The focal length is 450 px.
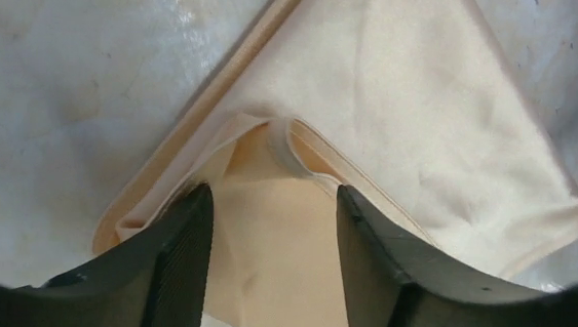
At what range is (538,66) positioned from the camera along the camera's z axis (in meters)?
0.26

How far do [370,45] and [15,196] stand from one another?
0.457ft

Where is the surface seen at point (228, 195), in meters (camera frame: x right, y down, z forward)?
(-0.022, 0.012, 0.164)

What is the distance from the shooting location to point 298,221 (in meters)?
0.19

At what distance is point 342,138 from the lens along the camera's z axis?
0.620 ft

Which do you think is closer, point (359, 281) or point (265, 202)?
point (359, 281)

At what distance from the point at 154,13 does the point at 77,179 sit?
5.7cm

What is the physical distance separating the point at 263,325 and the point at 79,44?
13.6 centimetres

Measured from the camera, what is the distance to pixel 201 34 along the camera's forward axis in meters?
0.14

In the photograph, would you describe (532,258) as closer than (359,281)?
No

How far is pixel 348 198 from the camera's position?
132 mm

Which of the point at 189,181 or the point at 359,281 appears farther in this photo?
the point at 189,181

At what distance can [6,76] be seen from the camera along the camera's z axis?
11.6cm

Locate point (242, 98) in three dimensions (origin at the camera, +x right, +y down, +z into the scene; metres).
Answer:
(-0.017, -0.023, 0.157)

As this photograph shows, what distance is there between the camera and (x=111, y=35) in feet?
0.42

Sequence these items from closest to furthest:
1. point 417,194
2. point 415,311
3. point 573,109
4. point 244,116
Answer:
point 415,311
point 244,116
point 417,194
point 573,109

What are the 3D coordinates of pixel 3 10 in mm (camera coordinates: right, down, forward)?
(-75, -40, 111)

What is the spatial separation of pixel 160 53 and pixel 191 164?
0.04m

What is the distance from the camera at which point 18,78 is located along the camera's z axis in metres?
0.12

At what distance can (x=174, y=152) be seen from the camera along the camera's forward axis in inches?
5.84

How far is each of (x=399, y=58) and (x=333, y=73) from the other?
0.04 metres

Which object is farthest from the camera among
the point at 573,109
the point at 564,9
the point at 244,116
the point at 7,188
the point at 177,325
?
the point at 573,109

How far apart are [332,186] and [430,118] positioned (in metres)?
0.07
